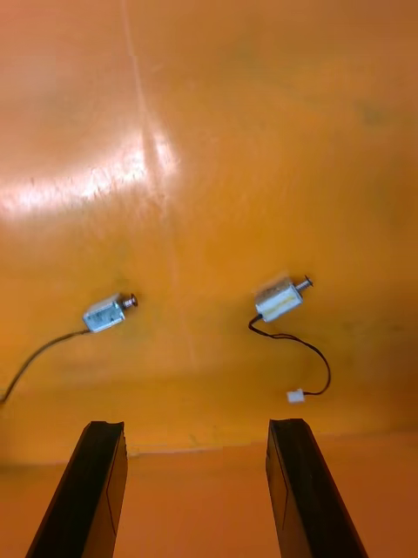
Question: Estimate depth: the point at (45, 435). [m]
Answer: 0.207 meters

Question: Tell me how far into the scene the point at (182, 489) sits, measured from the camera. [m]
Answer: 0.185 meters

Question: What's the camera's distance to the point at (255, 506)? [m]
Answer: 0.169 meters

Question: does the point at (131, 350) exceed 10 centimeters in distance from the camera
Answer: Yes

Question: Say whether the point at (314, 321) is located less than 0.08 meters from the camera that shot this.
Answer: No

